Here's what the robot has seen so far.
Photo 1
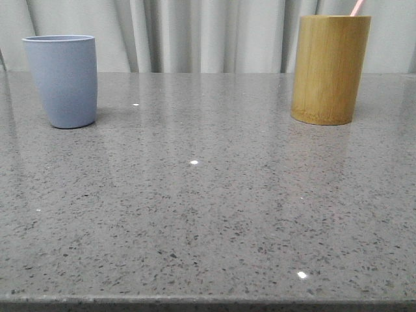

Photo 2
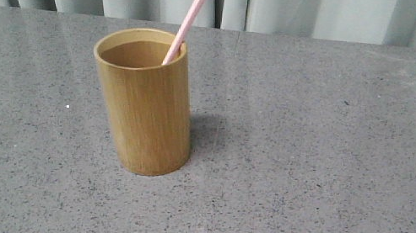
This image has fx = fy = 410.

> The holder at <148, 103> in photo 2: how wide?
0.077 m
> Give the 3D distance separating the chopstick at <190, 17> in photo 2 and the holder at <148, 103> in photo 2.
0.089 m
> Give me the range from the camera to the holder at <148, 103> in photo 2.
0.375 m
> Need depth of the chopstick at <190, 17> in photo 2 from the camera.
0.385 m
